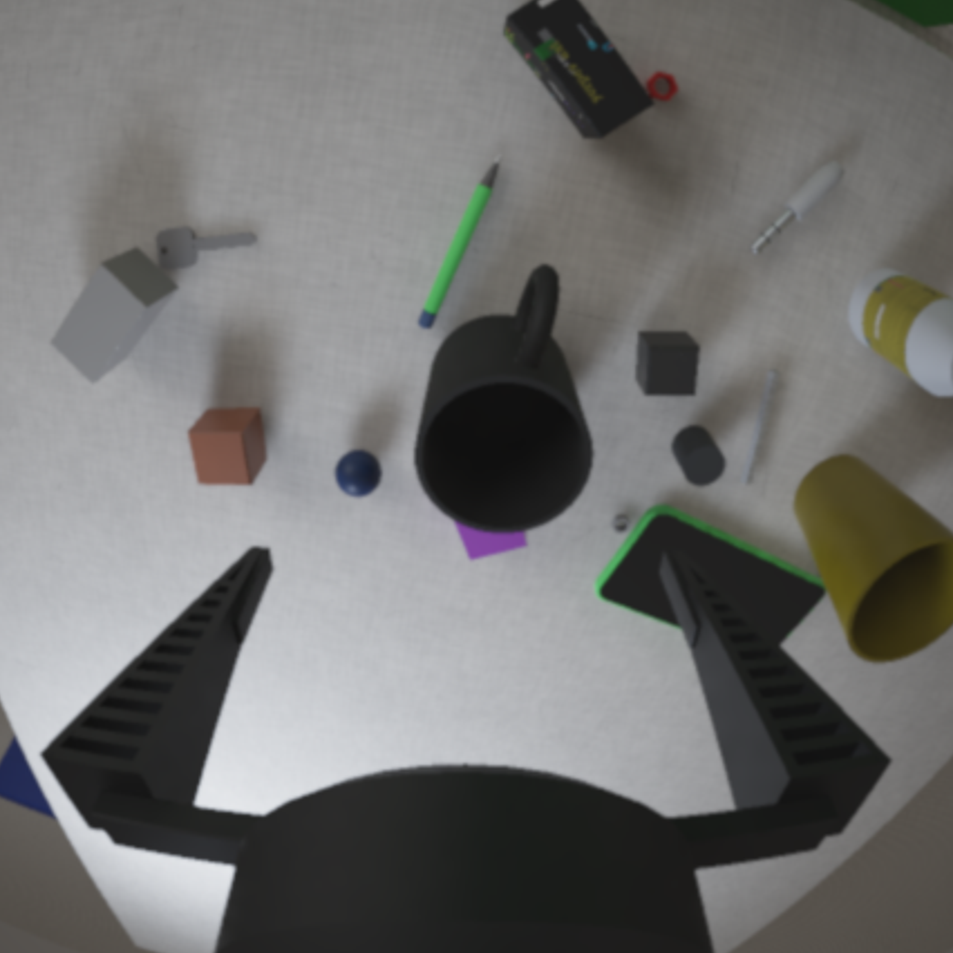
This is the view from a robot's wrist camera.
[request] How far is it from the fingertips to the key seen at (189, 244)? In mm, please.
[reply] 236 millimetres.
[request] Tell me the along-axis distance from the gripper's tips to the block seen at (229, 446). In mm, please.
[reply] 153 millimetres.
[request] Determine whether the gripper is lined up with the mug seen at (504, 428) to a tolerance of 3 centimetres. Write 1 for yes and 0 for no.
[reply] 0
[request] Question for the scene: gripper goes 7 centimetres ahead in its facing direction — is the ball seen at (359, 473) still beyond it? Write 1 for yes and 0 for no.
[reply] 1
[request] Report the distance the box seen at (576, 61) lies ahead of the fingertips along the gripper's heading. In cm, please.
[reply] 12.7 centimetres.
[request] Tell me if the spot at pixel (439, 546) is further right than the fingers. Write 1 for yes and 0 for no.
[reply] 0
